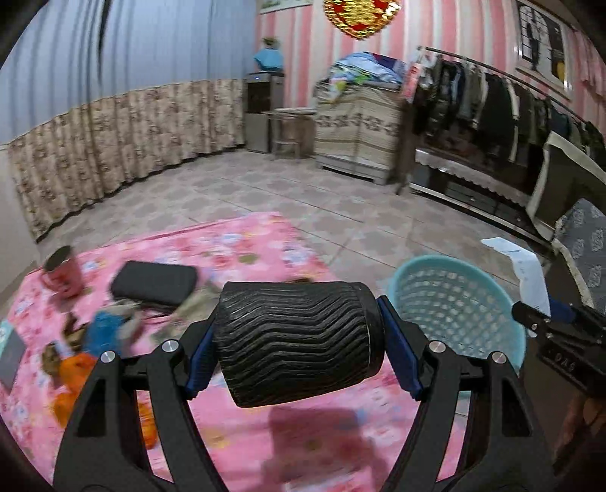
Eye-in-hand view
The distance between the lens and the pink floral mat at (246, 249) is 38.7 centimetres.
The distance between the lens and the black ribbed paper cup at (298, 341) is 8.4 centimetres.
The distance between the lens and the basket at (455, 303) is 37.0 centimetres.
